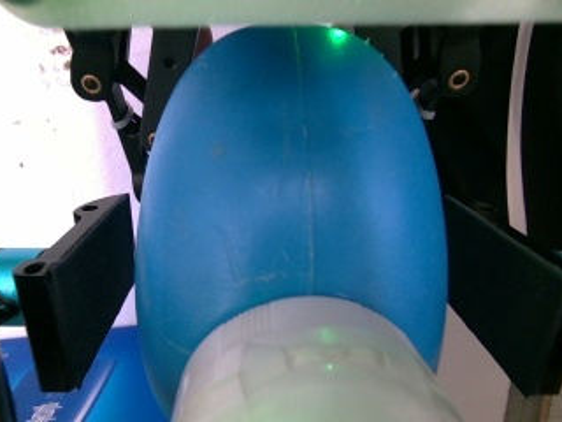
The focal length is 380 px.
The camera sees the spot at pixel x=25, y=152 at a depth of 27.4 centimetres.
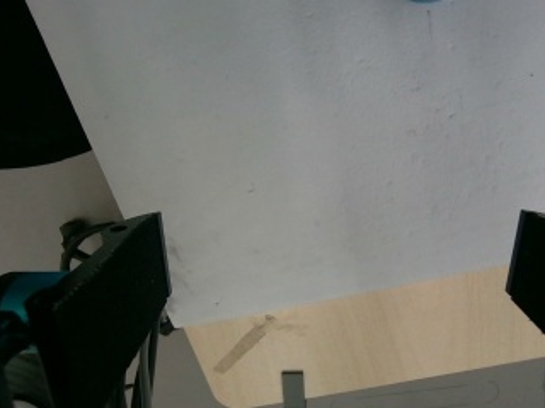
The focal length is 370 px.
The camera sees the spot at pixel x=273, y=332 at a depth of 33.2 centimetres.
